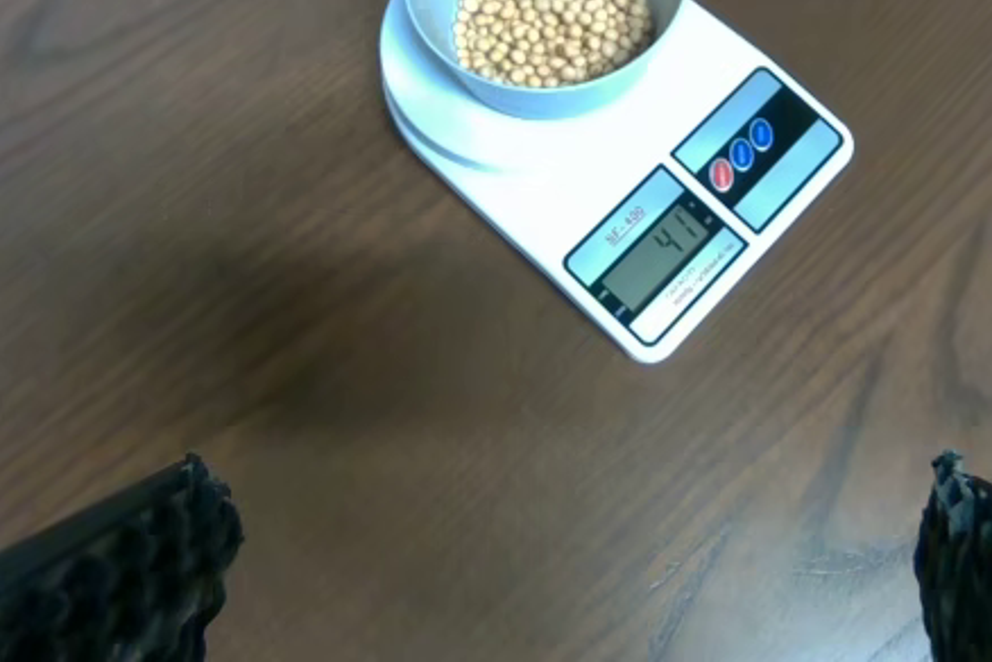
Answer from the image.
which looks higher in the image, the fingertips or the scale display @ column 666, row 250 the scale display @ column 666, row 250
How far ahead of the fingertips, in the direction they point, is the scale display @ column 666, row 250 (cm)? 22.9
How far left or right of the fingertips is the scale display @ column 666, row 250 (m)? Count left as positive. -0.039
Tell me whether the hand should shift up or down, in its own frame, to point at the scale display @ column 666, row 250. down
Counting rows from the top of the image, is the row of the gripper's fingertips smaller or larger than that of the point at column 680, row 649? smaller
